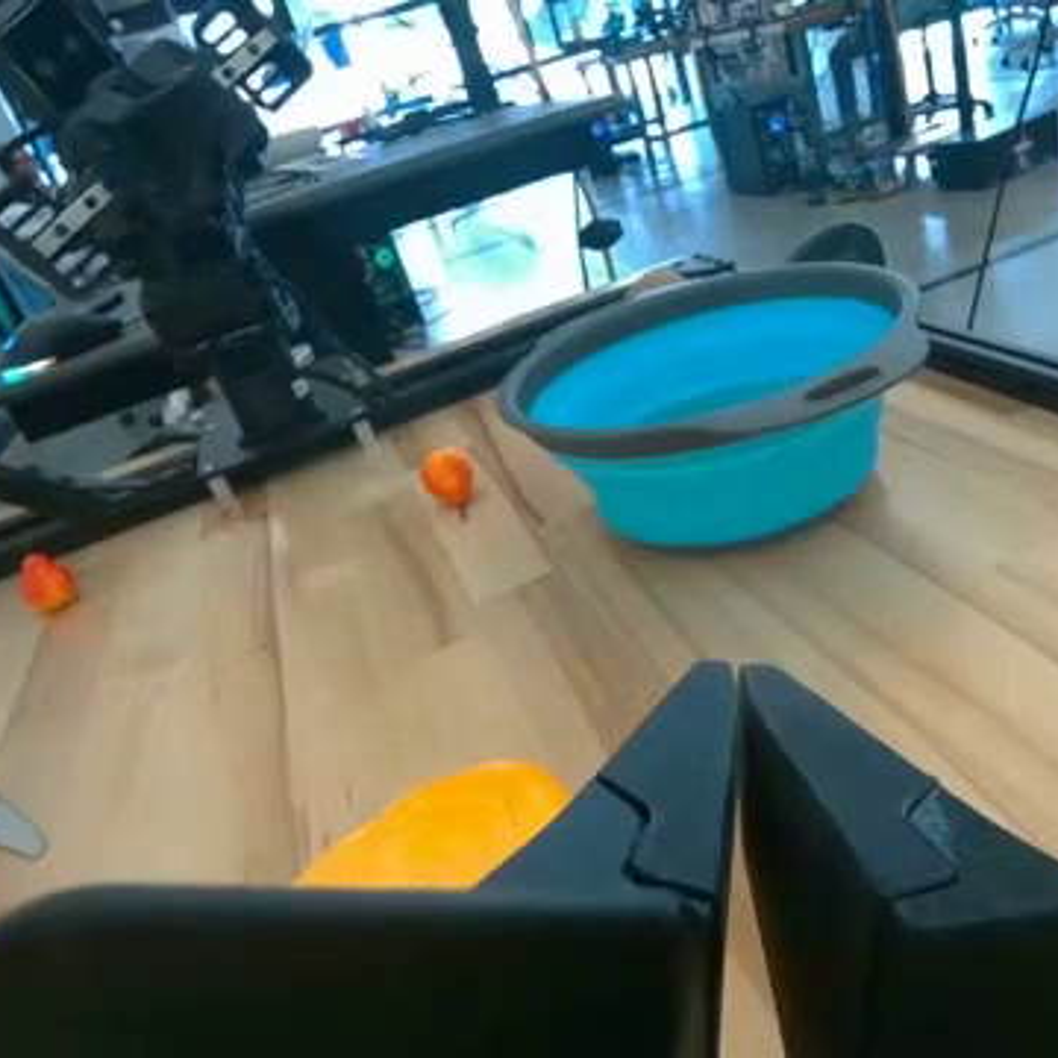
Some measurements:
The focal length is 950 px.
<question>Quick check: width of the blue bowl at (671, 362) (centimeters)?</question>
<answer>Approximately 14.3 centimeters.</answer>
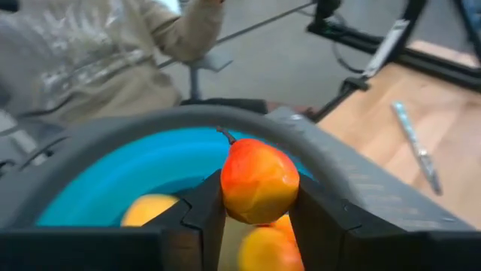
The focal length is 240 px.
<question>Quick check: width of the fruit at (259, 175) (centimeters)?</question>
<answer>Approximately 2.8 centimeters.</answer>
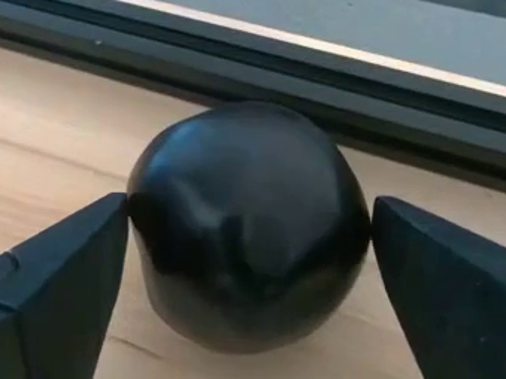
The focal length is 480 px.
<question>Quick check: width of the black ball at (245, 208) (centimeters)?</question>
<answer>Approximately 4.9 centimeters.</answer>
